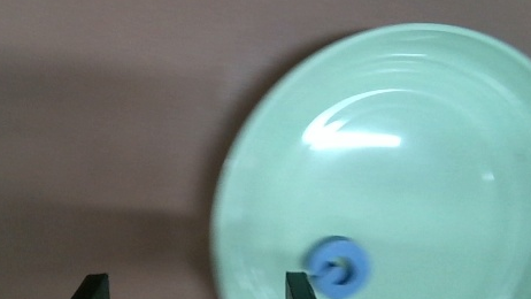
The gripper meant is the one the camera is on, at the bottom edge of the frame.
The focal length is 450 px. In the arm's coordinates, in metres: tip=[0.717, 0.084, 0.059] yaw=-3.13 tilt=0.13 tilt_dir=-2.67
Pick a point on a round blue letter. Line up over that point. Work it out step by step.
Round blue letter: pixel (337, 269)
Going straight down, the gripper lands at: (188, 241)
Gap right in the picture: about 0.076 m
Gap up in the picture: about -0.017 m
Picture right, in the arm's axes = (cos(yaw), sin(yaw)) = (cos(-3.13), sin(-3.13)) = (-1.000, -0.012)
Picture up, in the arm's axes = (-sin(yaw), cos(yaw)) = (0.012, -1.000)
Move = gap right * picture right + gap up * picture up = 0.076 * (-1.000, -0.012) + (-0.017) * (0.012, -1.000) = (-0.076, 0.016) m
Target = tip + move = (0.717, 0.084) + (-0.076, 0.016) = (0.641, 0.100) m
Length of the move = sqrt((-0.076)^2 + 0.016^2) = 0.078 m
Lined up already (within 0.02 m)? 0.078 >= 0.02, so no
